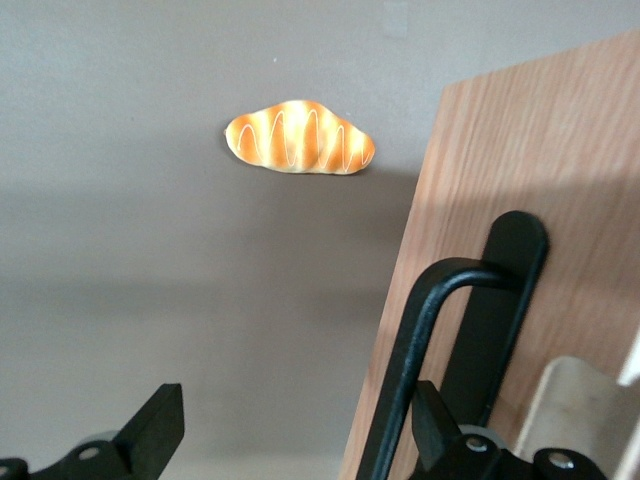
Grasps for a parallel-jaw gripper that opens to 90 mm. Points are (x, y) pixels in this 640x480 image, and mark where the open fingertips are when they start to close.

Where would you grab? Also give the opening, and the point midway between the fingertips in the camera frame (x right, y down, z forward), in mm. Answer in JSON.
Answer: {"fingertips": [[302, 183], [303, 90]], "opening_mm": 83, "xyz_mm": [-19, -99, 358]}

